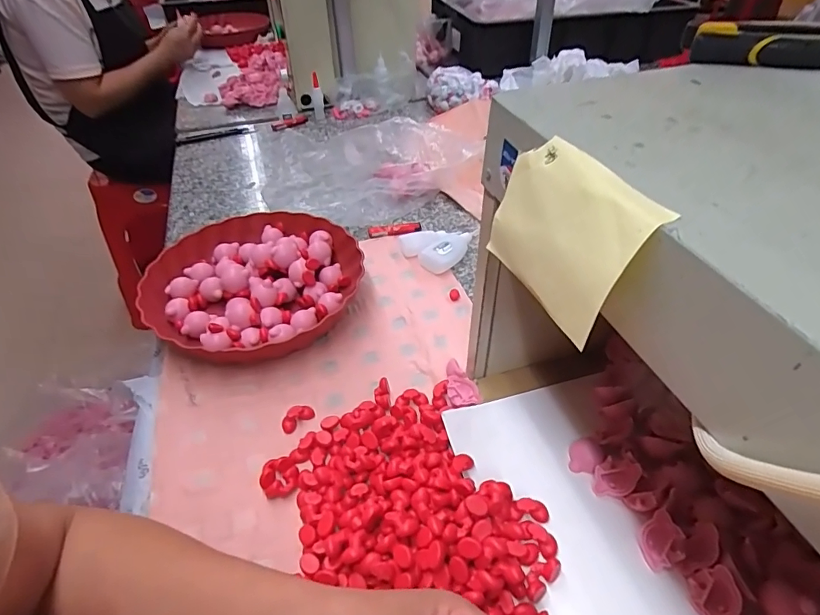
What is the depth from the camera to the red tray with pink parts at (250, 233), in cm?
54.9
